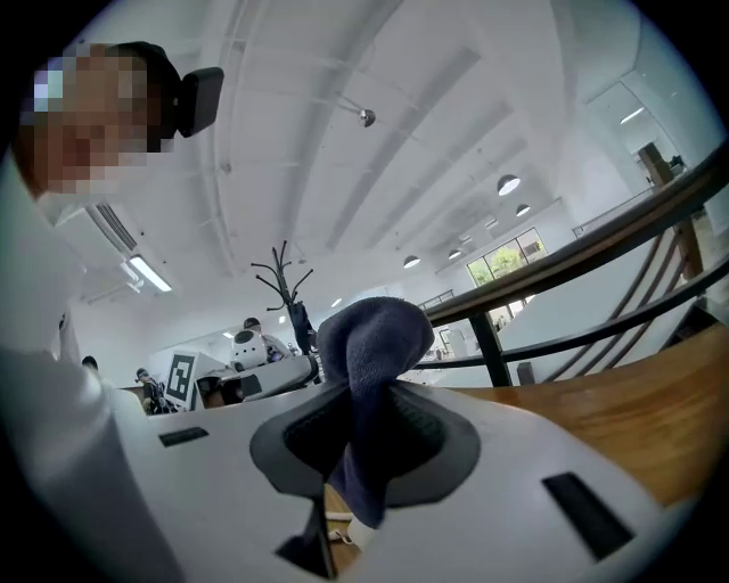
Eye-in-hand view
Does this frame include the dark blue cloth? Write 1 for yes and 0 for no.

1

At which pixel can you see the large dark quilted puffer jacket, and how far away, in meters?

This image doesn't seem to have a large dark quilted puffer jacket in it.

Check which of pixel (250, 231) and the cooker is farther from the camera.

I don't see the cooker anywhere in the frame.

